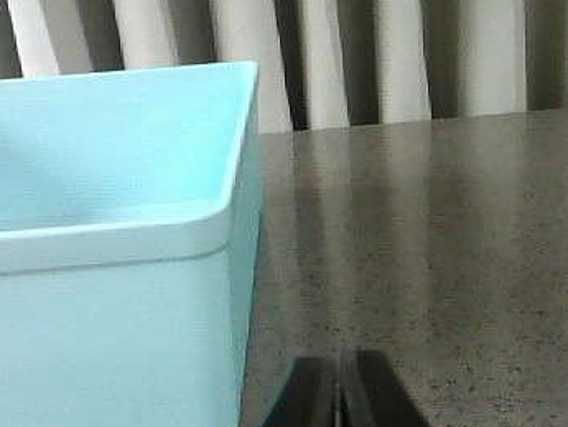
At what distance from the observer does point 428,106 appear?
2.545ft

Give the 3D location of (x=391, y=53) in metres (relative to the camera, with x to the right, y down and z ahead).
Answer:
(0.100, -0.150, 0.749)

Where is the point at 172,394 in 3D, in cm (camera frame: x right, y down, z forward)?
(-4.1, 6.6, 30.2)

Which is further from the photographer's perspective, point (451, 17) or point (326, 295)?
point (451, 17)

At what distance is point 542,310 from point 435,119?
41.7 cm

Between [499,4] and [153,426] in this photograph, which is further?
[499,4]

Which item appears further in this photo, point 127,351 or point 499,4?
point 499,4

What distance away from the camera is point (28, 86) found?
0.583 meters

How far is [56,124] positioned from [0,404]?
0.320 m

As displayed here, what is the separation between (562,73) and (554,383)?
1.638ft

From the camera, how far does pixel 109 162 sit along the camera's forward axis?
0.599 metres

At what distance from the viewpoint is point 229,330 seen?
29.9cm

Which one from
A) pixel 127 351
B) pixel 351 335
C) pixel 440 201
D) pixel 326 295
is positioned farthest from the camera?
pixel 440 201

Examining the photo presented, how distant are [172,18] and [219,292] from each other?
20.60 inches

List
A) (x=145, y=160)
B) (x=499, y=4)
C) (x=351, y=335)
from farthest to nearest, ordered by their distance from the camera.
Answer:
(x=499, y=4) > (x=145, y=160) > (x=351, y=335)

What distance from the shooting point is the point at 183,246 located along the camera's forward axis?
10.91 inches

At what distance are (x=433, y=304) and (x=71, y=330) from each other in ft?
0.632

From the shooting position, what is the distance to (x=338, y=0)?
29.32 inches

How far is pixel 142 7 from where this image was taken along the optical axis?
0.745 m

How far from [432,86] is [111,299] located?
1.820ft

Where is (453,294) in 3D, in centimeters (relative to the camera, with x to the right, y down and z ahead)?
(8.9, 4.2, 41.9)

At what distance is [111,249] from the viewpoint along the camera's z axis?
278 mm

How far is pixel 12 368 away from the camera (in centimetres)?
29.8
